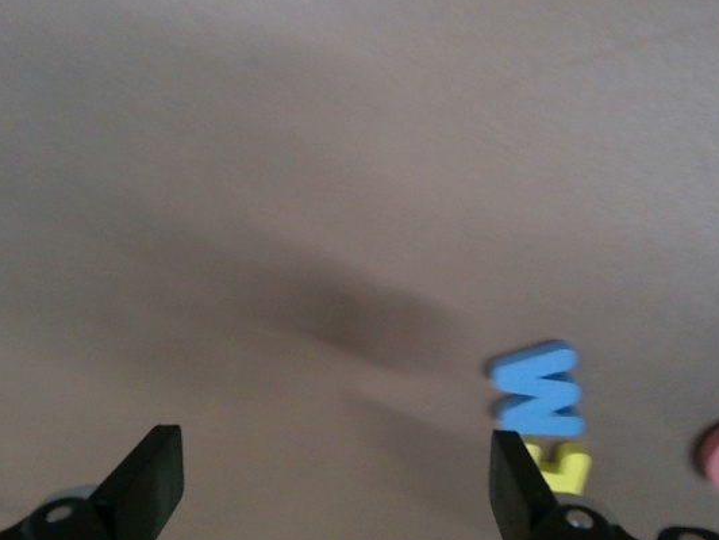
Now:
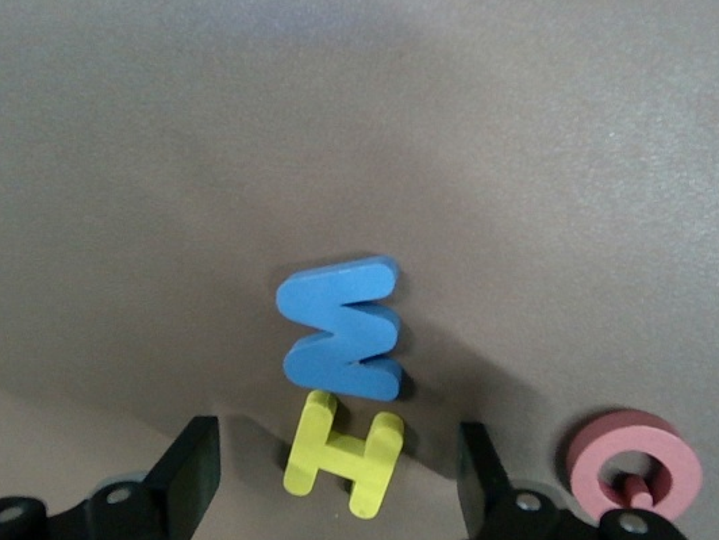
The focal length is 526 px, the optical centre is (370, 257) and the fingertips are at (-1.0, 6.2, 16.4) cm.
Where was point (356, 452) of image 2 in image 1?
[553, 471]
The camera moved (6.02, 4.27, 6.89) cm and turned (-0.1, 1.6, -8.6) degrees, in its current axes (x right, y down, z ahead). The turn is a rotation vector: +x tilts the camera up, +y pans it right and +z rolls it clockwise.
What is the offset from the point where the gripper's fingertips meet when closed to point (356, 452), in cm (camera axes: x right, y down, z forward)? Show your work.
Match in image 1: (553, 471)
Lens distortion: small
Corrected for the turn = (553, 471) rotated by (0.1, -1.6, 8.6) degrees = (503, 492)
Disparity in x = 503 − 356 = 147 px
Pixels from centre = 503 − 370 = 133 px
Depth = (focal length × move right − pixels from centre × move ahead) ÷ disparity = (526 × 6.02 − 133 × 6.89) ÷ 147 = (3166.52 − 916.37) ÷ 147 = 2250.15 ÷ 147 = 15.3 cm
Right of the camera = (x − centre x) × depth ÷ focal length = (356 − 370) × 15.3 ÷ 526 = -0.4 cm
Down from the camera = (y − centre y) × depth ÷ focal length = (452 − 257) × 15.3 ÷ 526 = 5.7 cm
From the fingertips = (right, down, depth) − fingertips = (-0.4, 5.7, 15.3) − (-1.0, 6.2, 16.4) = (0.6, -0.5, -1.1) cm
Between the fingers? yes
